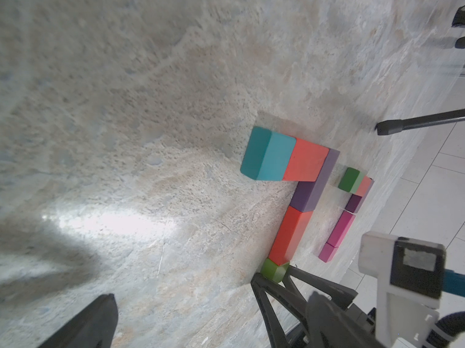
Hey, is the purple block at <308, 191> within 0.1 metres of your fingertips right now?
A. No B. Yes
A
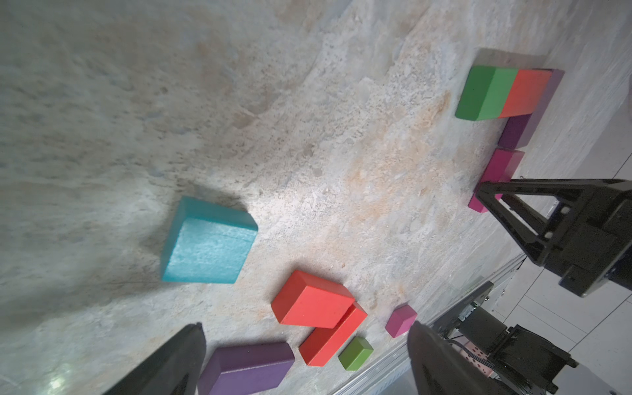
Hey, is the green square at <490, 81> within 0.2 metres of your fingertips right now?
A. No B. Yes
B
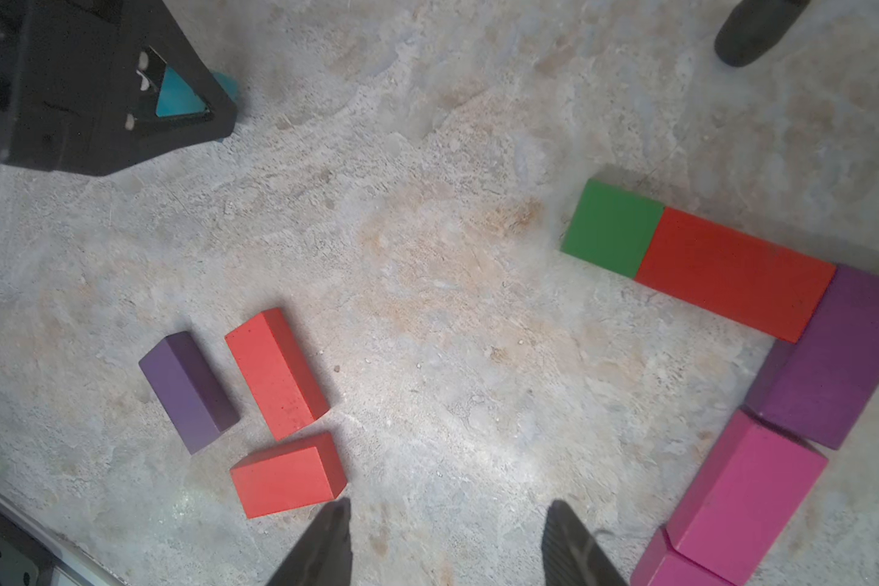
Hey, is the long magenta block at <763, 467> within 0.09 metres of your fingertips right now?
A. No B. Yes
A
